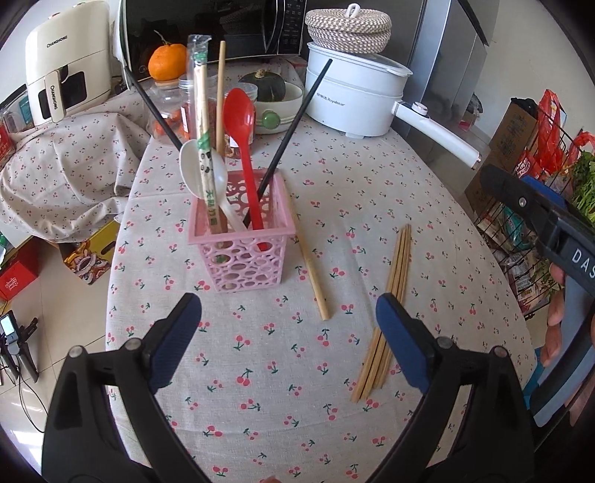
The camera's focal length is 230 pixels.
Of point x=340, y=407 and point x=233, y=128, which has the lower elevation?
It's point x=340, y=407.
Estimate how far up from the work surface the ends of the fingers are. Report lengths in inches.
I'd estimate 3.9 inches.
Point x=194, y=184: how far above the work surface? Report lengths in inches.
Its height is 4.3 inches.
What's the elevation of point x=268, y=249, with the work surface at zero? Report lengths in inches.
It's 2.8 inches up.
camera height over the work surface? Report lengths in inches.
It's 8.9 inches up.
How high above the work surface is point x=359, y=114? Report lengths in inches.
Its height is 2.4 inches.
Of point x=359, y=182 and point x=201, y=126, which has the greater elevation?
It's point x=201, y=126.
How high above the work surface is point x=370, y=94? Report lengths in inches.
It's 4.5 inches up.
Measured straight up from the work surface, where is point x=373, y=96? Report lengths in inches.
Its height is 4.4 inches.
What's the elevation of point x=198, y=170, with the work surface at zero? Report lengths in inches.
Its height is 4.6 inches.
